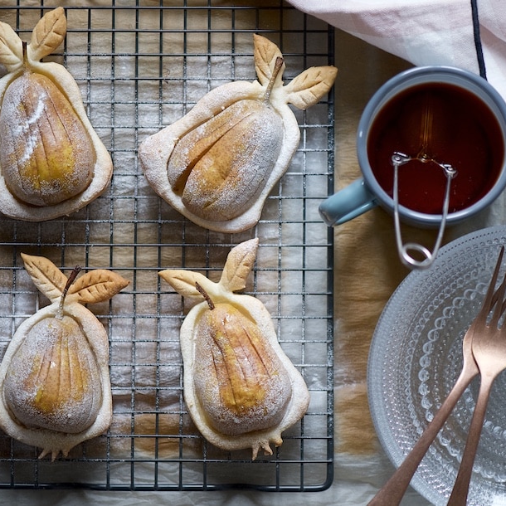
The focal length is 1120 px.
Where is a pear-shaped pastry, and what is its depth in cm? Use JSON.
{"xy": [235, 360], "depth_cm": 60.6}
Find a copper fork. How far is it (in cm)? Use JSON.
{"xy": [463, 379], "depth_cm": 59.0}
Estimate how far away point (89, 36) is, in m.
0.636
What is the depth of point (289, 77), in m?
0.635
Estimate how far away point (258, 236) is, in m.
0.636
